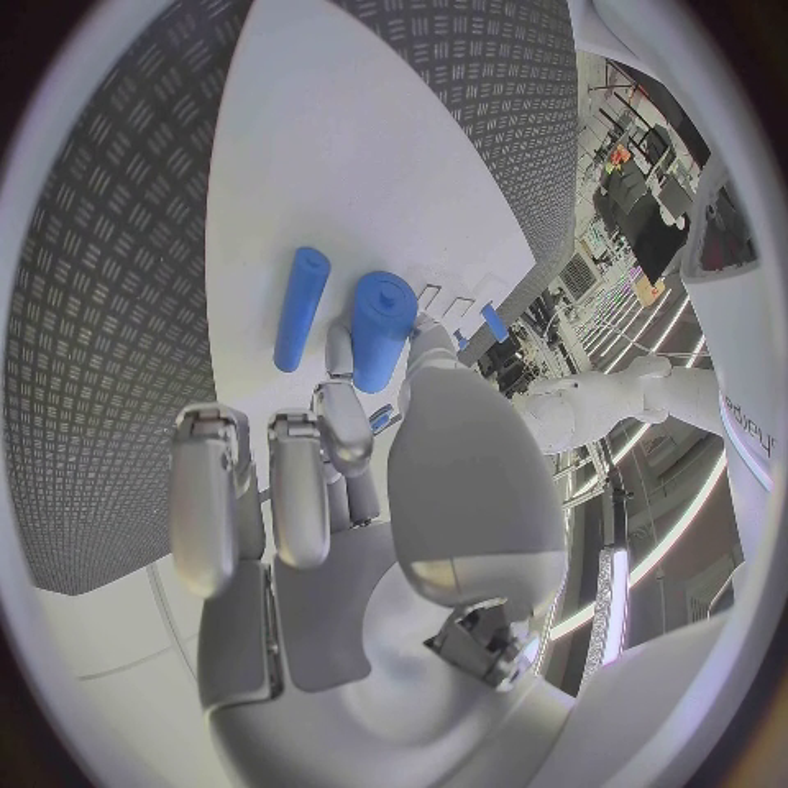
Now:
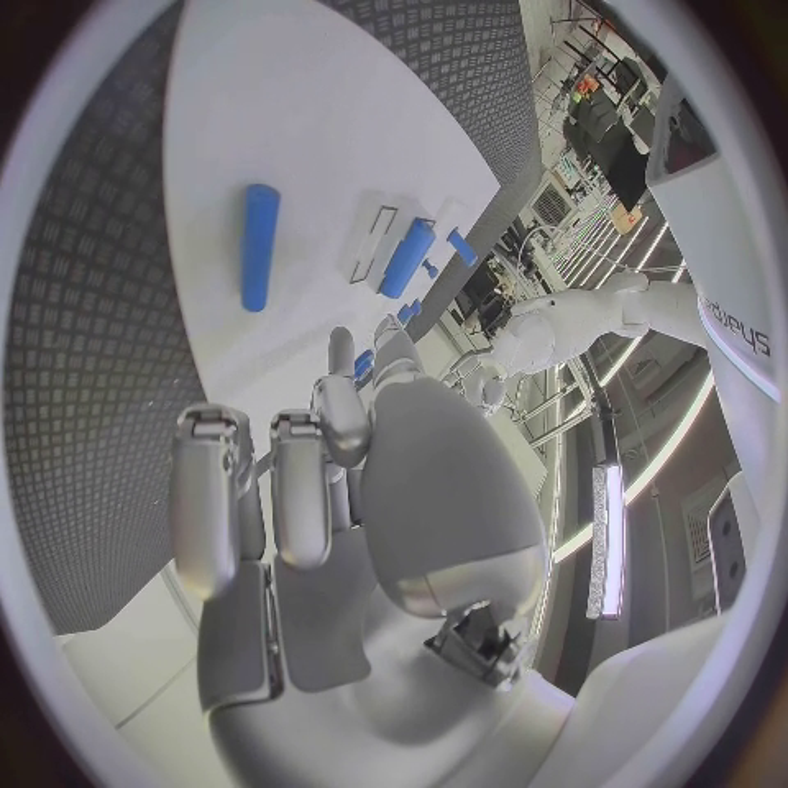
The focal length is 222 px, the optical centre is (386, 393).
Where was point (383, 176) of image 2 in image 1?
[431, 252]
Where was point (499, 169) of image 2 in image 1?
[536, 243]
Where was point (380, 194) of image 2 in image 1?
[425, 270]
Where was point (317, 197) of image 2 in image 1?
[364, 267]
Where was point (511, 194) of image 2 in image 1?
[544, 269]
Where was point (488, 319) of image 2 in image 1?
[506, 382]
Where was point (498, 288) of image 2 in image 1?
[519, 352]
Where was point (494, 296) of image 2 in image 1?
[515, 360]
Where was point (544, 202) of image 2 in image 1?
[570, 271]
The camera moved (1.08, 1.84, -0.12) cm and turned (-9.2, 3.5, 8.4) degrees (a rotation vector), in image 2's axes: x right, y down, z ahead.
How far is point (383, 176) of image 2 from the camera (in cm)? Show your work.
Match in image 1: (431, 252)
Lens distortion: too large to triangulate
Depth by eye ≈ 11.8 cm
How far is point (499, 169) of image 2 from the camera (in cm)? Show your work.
Match in image 1: (536, 243)
Lens distortion: too large to triangulate
Depth by eye ≈ 22.0 cm
